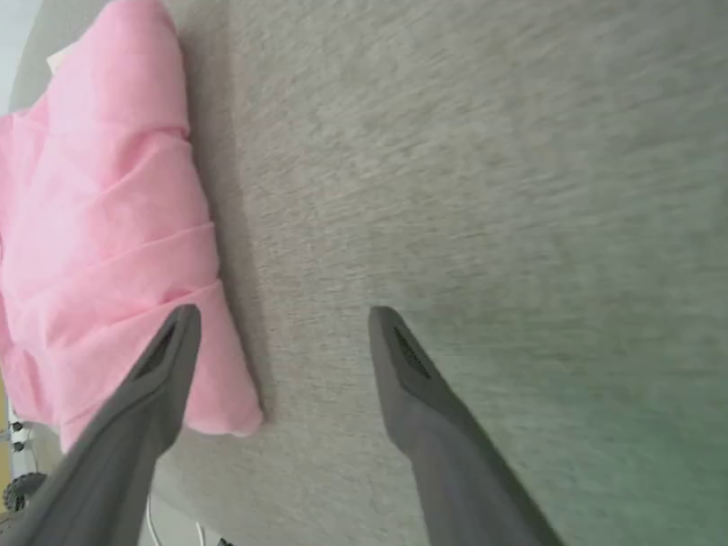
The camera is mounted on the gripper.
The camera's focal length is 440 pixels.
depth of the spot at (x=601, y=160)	0.085 meters
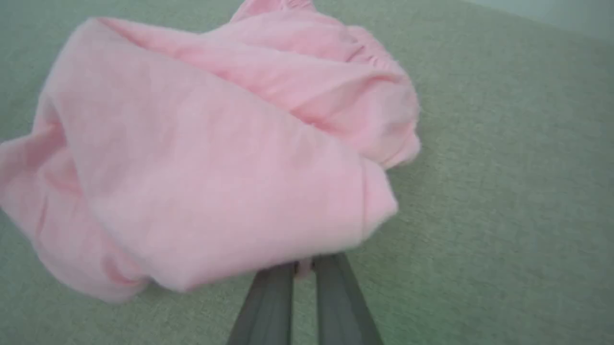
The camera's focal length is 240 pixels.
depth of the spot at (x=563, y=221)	0.122 meters
